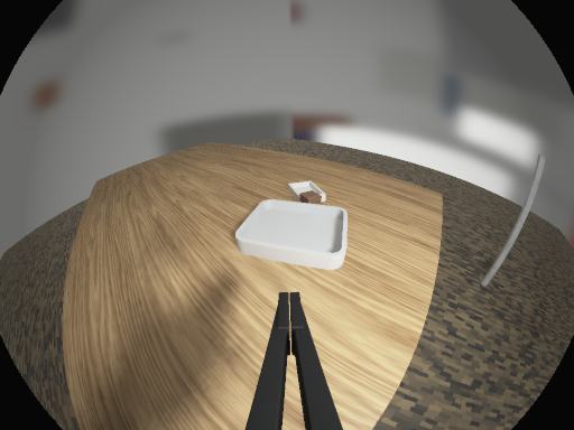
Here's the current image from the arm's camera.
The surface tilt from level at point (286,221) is 0°.
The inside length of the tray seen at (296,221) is 7.0 in.
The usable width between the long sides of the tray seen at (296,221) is 5.7 in.
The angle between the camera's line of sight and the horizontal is 31°.
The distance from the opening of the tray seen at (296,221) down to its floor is 0.8 in.
